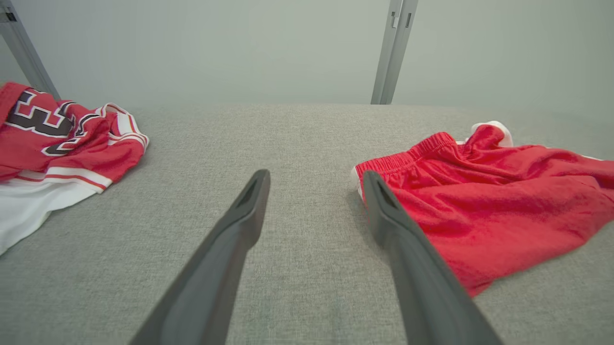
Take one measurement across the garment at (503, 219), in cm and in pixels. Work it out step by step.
True span ≈ 13.4 cm
Edge pixels: (470, 136), (523, 269)
Span in the image = √((523 - 470)² + (269 - 136)²) = 143 px
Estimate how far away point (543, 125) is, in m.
0.399
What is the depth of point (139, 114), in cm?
38.5
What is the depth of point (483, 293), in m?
0.169
